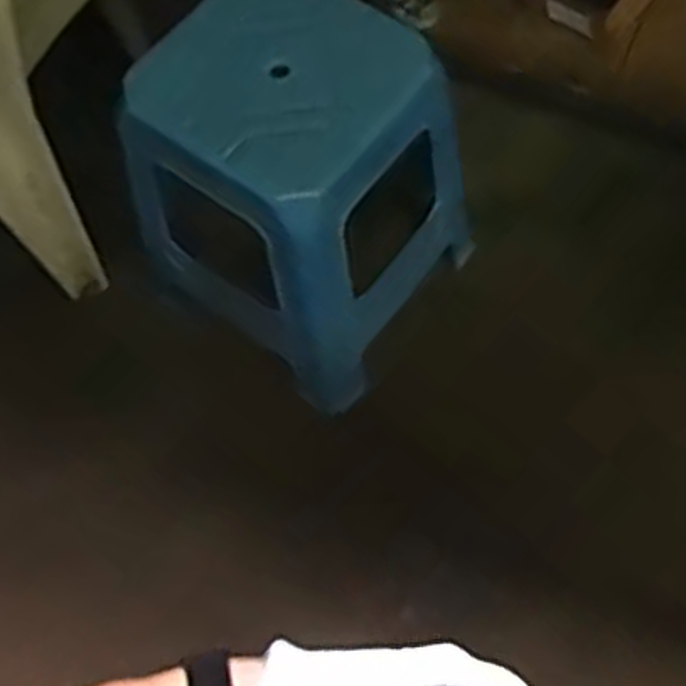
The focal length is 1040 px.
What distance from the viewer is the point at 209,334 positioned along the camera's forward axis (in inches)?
55.89

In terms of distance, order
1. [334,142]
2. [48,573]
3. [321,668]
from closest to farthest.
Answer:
1. [321,668]
2. [334,142]
3. [48,573]

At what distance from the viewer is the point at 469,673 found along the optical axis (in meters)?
0.52

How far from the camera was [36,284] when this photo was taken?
1.48m

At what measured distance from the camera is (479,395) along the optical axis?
1.47m

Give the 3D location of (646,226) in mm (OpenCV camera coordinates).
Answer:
(436, -167, 1453)

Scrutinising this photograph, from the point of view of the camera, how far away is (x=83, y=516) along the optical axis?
143.3 centimetres

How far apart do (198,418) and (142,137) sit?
1.360 ft

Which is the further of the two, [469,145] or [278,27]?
[469,145]

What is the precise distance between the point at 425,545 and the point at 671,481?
13.88 inches

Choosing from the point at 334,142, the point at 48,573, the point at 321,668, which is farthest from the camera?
the point at 48,573

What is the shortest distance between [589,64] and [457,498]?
2.093 feet

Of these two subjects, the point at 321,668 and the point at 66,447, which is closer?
the point at 321,668

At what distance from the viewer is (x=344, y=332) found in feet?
4.52

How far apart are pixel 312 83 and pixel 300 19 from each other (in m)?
0.08

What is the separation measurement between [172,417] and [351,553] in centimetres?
30.6

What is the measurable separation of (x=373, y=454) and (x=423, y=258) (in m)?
0.29

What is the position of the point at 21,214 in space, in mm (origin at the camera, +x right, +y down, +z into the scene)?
(-406, -165, 1375)

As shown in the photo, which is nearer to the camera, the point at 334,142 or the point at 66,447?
the point at 334,142

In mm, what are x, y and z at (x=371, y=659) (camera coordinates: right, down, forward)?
(15, 154, 517)

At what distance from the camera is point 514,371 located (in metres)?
1.47

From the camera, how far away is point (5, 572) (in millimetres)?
1412

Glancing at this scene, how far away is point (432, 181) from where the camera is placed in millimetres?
1297
